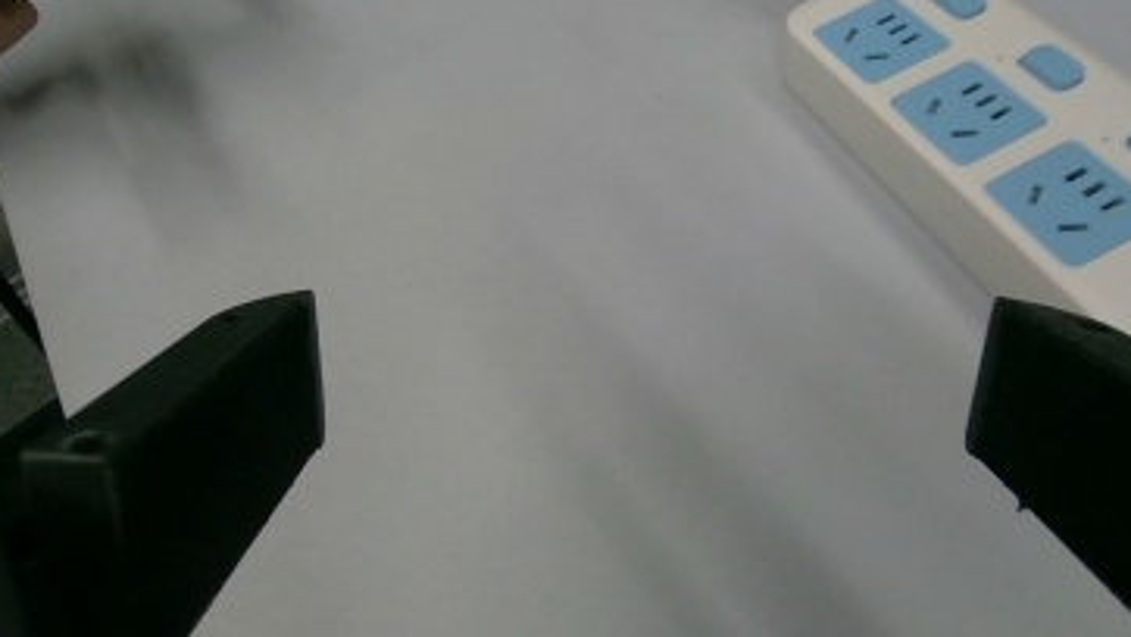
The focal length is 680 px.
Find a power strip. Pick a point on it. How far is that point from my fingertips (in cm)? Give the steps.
Where the fingertips would meet: at (627, 301), depth ~ 11.2 cm
Power strip: at (1013, 154), depth ~ 20.3 cm
Ahead = object depth - fingertip depth = 20.3 - 11.2 = 9.1 cm
Right of the fingertips ~ 12.4 cm
Down from the fingertips ~ -3.9 cm
Distance = sqrt(ahead**2 + right**2 + down**2) = sqrt(9.1**2 + 12.4**2 + (-3.9)**2) = 15.9 cm
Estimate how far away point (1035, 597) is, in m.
0.170
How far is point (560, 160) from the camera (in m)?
0.273
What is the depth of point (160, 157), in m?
0.322
